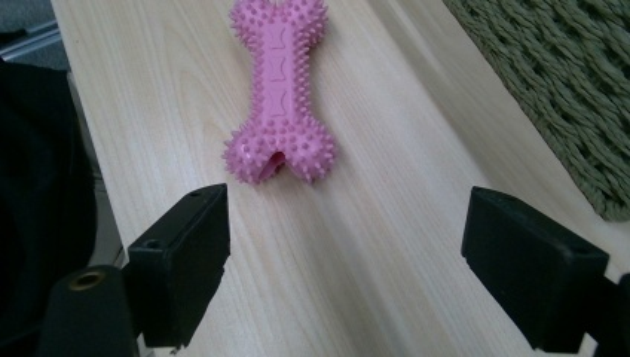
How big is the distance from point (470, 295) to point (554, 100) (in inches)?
4.23

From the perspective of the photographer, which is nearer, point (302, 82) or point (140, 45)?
point (302, 82)

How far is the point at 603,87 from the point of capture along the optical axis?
138 millimetres

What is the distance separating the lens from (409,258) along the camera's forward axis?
0.546 feet

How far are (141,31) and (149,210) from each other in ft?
0.418

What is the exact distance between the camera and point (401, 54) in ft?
0.661

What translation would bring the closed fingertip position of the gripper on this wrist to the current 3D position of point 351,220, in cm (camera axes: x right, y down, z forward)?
(1.1, 1.6, 6.2)

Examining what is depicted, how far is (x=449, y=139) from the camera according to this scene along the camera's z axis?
184 millimetres

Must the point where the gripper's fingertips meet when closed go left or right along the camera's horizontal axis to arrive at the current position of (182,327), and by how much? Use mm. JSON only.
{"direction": "left", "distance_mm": 37}

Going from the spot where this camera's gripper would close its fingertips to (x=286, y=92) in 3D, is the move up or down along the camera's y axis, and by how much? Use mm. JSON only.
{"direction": "up", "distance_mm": 51}

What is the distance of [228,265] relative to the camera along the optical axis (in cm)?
17.2

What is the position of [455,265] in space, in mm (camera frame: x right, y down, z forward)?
(72, 44, 164)

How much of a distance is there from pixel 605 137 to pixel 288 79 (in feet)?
0.501

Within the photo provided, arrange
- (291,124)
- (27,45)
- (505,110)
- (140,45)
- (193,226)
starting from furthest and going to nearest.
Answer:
(27,45) → (140,45) → (505,110) → (291,124) → (193,226)

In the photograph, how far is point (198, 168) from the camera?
0.619 feet

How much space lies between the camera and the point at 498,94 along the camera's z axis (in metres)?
0.189

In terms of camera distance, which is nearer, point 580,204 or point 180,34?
point 580,204

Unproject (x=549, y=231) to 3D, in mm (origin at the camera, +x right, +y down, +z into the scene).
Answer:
(52, 12, 71)

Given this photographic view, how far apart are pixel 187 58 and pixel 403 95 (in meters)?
0.141

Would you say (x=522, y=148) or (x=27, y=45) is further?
(x=27, y=45)

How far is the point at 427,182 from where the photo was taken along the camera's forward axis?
17.7cm

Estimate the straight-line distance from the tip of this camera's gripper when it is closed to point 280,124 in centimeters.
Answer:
6.6

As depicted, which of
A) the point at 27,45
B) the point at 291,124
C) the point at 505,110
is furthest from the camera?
the point at 27,45

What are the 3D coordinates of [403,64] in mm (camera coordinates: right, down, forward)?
(55, -70, 199)

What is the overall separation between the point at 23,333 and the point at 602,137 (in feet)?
1.176

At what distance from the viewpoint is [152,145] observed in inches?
7.69

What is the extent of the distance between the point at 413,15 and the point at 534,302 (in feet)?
0.631
